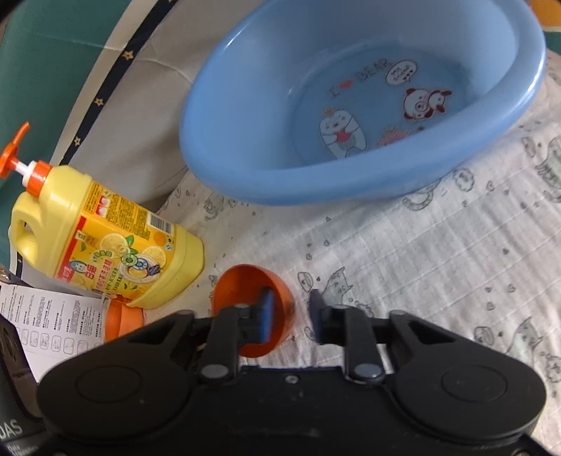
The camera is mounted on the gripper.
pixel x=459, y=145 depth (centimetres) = 7
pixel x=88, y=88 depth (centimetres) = 22
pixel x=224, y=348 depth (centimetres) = 7
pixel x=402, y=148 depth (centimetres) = 8
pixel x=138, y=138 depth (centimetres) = 29
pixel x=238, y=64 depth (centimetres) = 22
